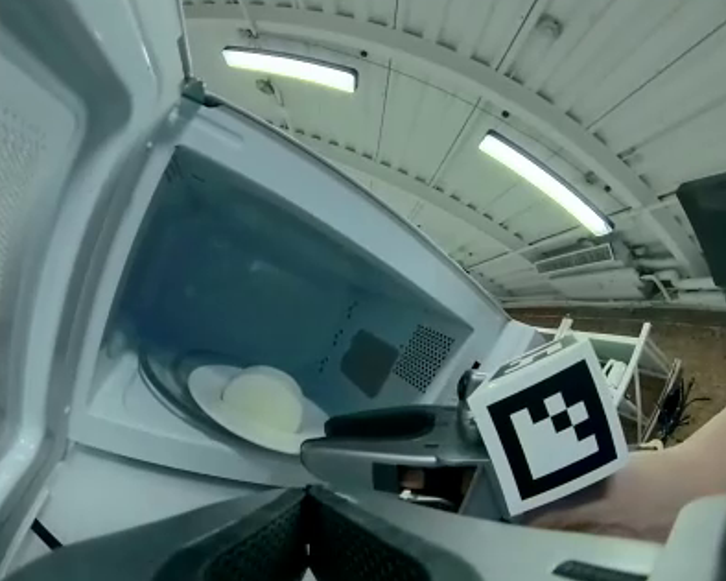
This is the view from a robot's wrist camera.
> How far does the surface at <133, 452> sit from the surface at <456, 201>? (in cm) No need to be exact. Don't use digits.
four hundred centimetres
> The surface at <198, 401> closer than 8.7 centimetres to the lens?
nope
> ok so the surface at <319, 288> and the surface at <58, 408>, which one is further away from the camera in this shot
the surface at <319, 288>
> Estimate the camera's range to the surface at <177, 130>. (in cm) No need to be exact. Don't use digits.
thirteen centimetres
